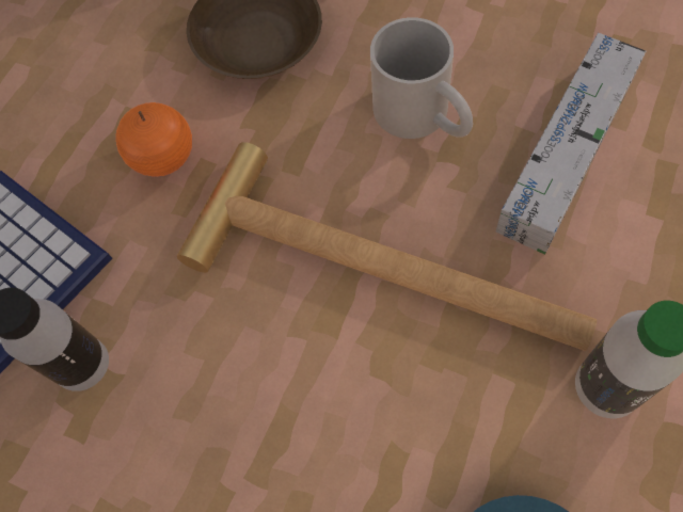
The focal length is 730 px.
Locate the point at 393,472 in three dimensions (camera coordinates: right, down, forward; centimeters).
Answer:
(3.7, 15.2, 51.3)

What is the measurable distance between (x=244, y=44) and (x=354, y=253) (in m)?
0.247

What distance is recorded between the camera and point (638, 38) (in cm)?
65.5

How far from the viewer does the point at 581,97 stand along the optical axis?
1.923ft

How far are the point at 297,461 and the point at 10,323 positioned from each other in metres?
0.211

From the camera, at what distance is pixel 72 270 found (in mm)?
581

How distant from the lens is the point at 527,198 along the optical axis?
21.69 inches

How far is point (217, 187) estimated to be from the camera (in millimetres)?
592

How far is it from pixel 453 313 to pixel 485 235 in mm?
72

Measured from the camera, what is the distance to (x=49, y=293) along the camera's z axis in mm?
571

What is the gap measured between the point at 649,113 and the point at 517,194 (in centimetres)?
16.7

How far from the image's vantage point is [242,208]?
580 millimetres

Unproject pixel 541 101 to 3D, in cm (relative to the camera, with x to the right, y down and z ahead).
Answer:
(17.6, -13.5, 63.4)

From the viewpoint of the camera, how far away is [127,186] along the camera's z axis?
24.65 inches

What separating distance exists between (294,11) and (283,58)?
0.052 meters

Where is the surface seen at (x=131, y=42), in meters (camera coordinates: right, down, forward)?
(-0.196, -0.200, 0.692)

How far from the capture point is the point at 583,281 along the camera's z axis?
1.843 feet
